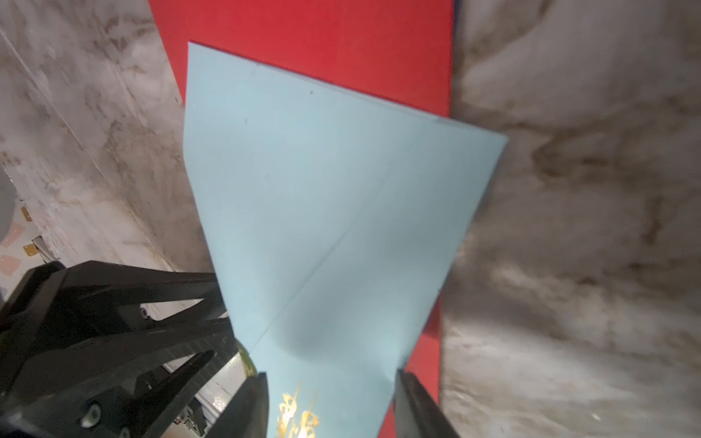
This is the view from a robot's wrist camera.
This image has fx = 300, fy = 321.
Q: How far would I have to move to get from pixel (134, 319) to pixel (562, 383) in a straight line, in centimeters?
A: 18.5
Q: Find the depth of pixel (548, 391). [centimeters]
A: 9.7
Q: Depth reading at pixel (134, 319), in centimeters?
A: 15.0
Q: Is pixel (523, 19) or pixel (405, 388) the nearer one?
A: pixel (523, 19)
Q: Estimate depth: pixel (567, 375). [centimeters]
A: 9.2
